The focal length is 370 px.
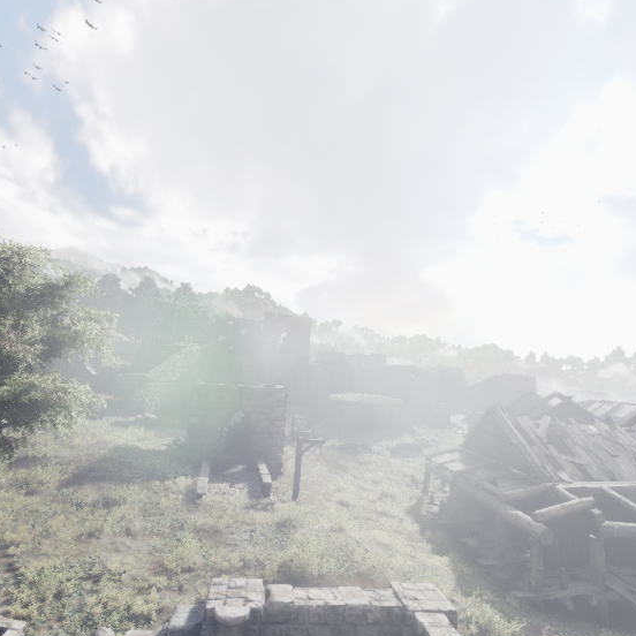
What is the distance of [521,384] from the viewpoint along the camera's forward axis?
7536 centimetres

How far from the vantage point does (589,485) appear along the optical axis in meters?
16.0

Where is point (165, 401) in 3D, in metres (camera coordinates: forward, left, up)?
(36.40, 14.95, -8.42)

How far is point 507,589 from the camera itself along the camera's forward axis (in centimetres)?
1395

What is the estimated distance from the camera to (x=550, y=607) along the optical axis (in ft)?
43.0

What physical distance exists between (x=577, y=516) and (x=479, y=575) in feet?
16.8

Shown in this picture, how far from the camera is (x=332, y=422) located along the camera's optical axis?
37.2 metres

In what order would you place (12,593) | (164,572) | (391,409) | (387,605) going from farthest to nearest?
(391,409), (164,572), (12,593), (387,605)

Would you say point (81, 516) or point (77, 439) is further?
point (77, 439)

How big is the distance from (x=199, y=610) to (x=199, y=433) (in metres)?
14.8

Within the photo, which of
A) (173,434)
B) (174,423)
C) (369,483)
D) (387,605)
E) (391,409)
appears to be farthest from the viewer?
(391,409)

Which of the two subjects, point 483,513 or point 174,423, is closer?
point 483,513

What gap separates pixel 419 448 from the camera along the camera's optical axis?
3294 cm

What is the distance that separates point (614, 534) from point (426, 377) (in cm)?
6525

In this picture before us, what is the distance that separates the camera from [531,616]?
11997 mm

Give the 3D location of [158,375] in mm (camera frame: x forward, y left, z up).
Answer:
(35550, 15220, -5670)

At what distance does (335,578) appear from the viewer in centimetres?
1261

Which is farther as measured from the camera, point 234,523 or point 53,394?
point 234,523

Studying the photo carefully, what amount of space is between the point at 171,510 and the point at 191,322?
41.0m

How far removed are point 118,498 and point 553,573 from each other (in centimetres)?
1842

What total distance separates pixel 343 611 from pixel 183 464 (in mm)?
15832

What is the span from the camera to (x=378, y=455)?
101ft

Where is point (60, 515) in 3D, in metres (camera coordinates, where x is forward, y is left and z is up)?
(14.57, 10.12, -7.87)
